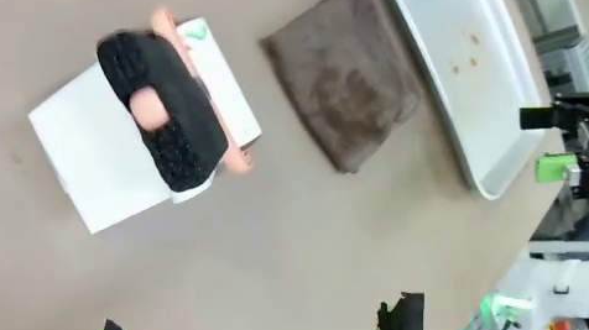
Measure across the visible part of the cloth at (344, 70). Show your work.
Actual size: about 15.7 cm
Opposite edges: (309, 8), (385, 140)
Size in pixels = sqrt((385 - 309)^2 + (140 - 8)^2) = 152 px
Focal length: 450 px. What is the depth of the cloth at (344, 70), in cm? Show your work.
Depth = focal length * actual size / size in pixels = 450 * 15.7 / 152 = 46.5 cm
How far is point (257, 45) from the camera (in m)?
0.406
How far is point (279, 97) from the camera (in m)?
0.416
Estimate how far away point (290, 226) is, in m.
0.415
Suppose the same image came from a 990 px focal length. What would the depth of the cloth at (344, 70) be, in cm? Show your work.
Depth = focal length * actual size / size in pixels = 990 * 15.7 / 152 = 102.3 cm
